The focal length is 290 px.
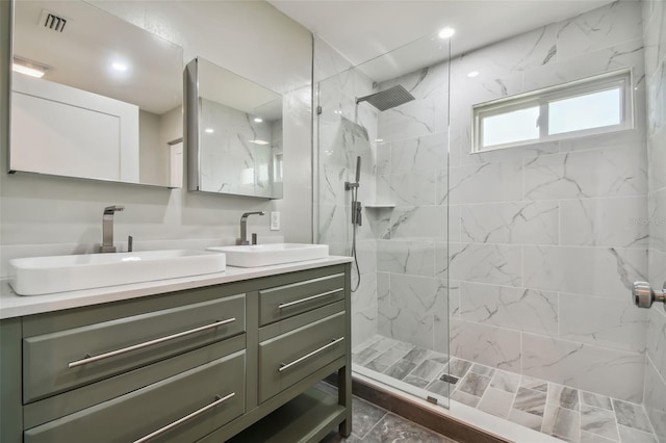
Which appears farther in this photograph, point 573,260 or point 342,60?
point 342,60

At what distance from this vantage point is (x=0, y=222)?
0.98 metres

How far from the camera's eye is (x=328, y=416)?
1.46m

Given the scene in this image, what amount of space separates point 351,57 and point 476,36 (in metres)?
0.99

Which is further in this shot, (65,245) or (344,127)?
(344,127)

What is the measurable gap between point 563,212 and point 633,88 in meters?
0.85

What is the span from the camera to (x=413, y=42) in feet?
6.86

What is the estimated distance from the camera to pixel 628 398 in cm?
180

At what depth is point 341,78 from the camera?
2.41 metres

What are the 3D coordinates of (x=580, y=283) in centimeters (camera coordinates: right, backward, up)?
(169, -197, -42)

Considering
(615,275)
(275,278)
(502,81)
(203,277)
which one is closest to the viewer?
(203,277)

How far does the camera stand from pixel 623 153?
72.5 inches

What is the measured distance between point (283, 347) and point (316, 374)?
0.29 metres

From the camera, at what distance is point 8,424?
0.63 metres

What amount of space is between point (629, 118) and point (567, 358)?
165 cm

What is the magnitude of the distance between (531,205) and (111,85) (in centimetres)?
262

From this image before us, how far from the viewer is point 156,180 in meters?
1.33

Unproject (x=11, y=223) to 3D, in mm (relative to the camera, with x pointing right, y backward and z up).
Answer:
(-1108, -995, -5)

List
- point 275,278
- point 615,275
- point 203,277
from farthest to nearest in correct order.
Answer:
point 615,275
point 275,278
point 203,277

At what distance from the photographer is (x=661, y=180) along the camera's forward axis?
4.79 feet

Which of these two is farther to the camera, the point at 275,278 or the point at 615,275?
the point at 615,275

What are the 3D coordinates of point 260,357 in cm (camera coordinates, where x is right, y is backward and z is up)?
(-28, -112, -53)

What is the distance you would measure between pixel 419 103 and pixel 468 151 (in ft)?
1.93
